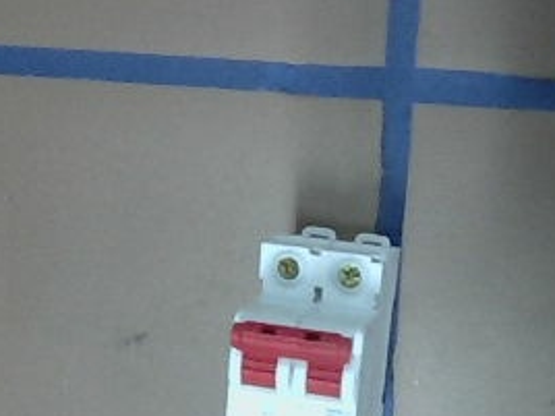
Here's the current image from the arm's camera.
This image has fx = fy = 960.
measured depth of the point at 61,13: 13.0in
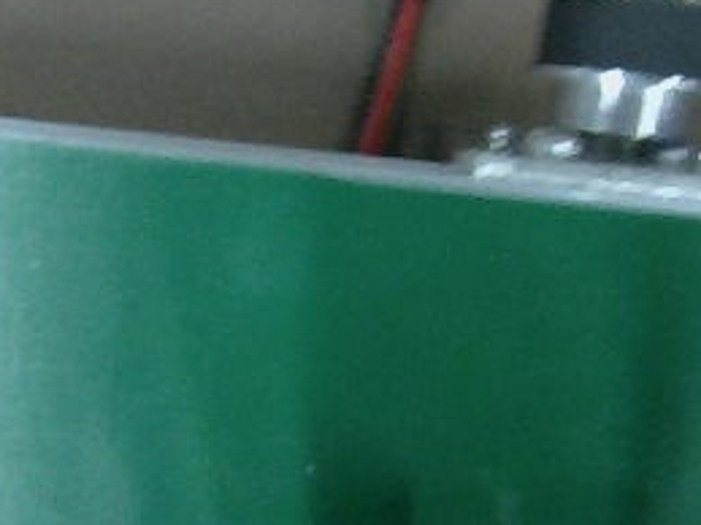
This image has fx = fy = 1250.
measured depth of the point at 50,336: 6.1in
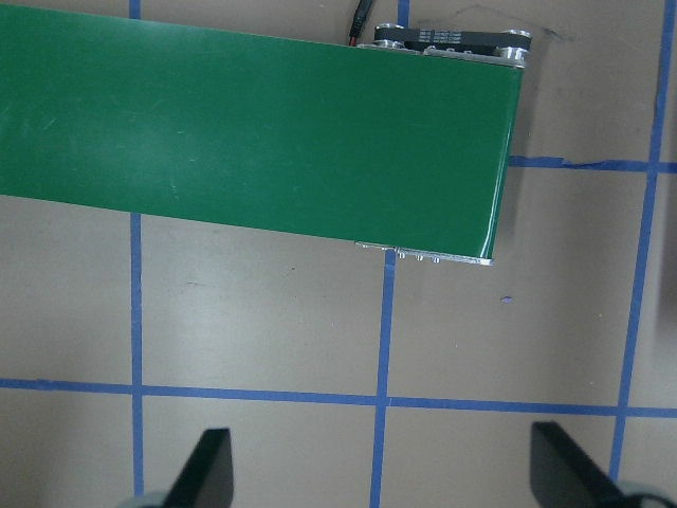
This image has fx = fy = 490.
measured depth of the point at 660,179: 18.1in
